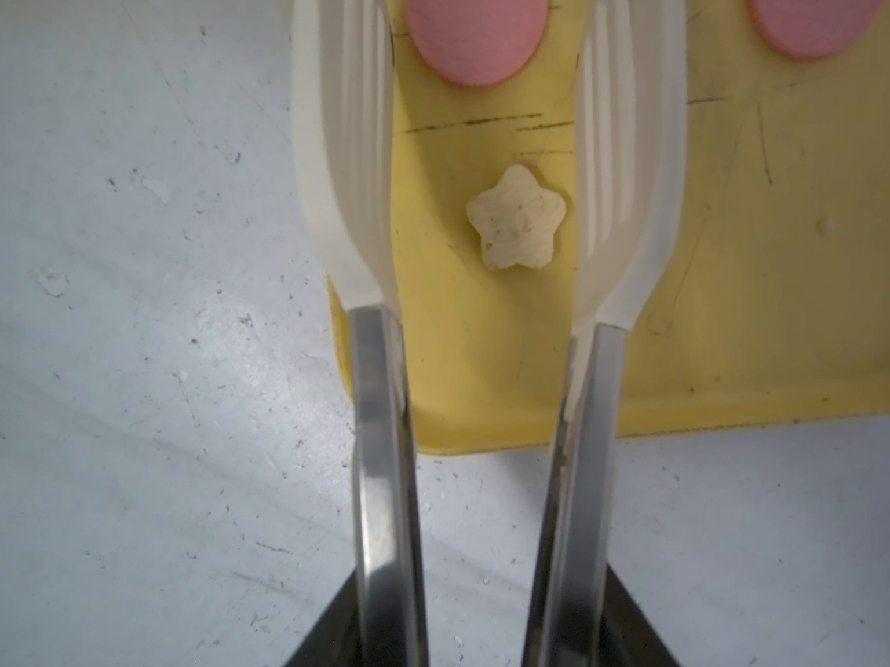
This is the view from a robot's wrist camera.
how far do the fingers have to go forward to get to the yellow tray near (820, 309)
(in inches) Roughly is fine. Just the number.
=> 3
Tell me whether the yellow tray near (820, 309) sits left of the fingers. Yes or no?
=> no
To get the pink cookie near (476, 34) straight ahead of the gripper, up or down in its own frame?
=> up
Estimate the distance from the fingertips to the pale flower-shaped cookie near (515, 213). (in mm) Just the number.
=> 94
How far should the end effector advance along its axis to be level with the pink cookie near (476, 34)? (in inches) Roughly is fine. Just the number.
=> 3
